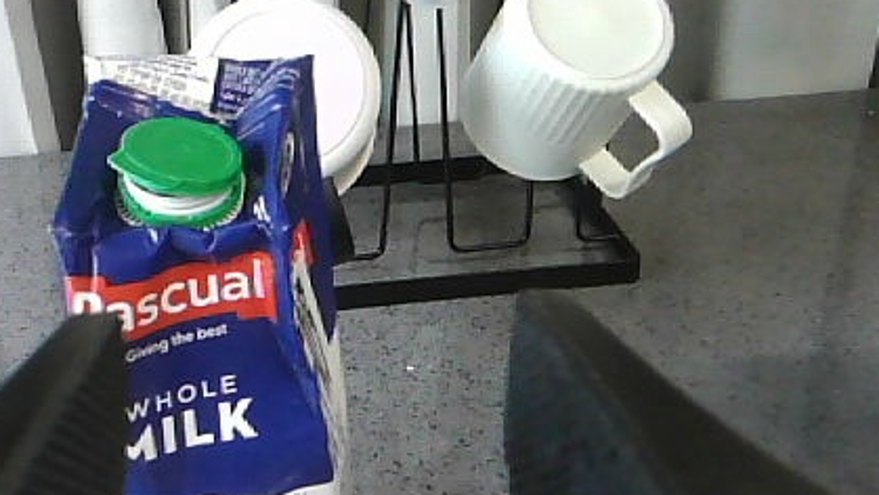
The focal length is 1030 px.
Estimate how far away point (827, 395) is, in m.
0.448
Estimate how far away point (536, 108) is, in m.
0.466
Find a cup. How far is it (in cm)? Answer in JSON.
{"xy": [575, 51], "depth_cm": 44.8}
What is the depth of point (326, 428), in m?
0.260
